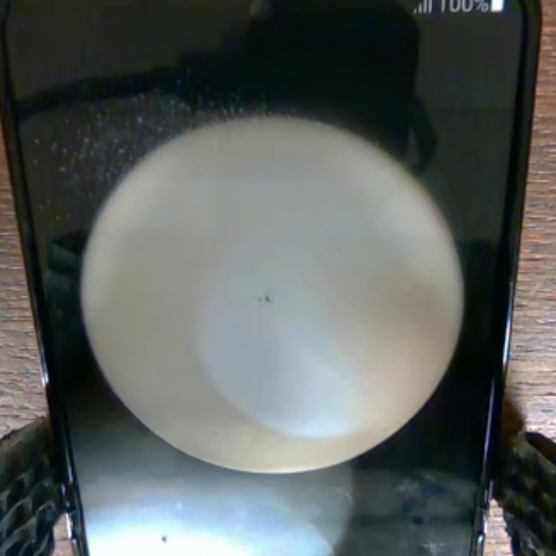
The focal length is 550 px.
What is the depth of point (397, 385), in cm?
8.3
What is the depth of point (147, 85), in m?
0.07
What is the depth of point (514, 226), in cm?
8.2
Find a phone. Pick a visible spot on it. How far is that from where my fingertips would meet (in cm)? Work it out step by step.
Where the fingertips would meet: pixel (289, 458), depth: about 9.5 cm
Phone: pixel (152, 48), depth: about 7.2 cm
Ahead = object depth - fingertip depth = 7.2 - 9.5 = -2.3 cm
Right of the fingertips: about -1.8 cm
Down from the fingertips: about -6.2 cm
Distance = sqrt(ahead^2 + right^2 + down^2) = sqrt((-2.3)^2 + (-1.8)^2 + (-6.2)^2) = 6.9 cm
